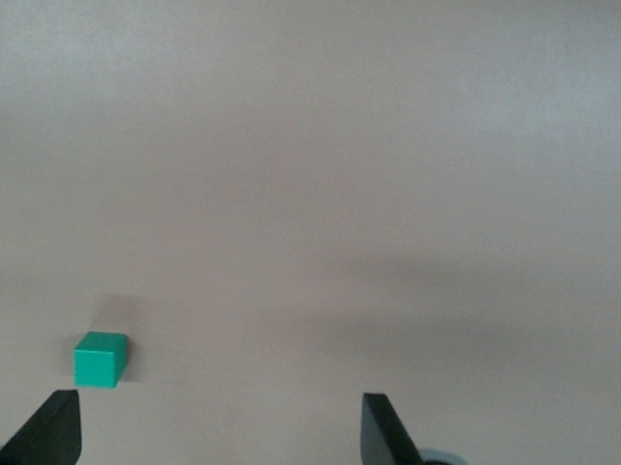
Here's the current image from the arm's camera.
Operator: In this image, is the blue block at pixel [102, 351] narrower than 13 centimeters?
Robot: Yes.
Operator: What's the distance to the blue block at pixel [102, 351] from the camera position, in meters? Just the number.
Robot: 0.565
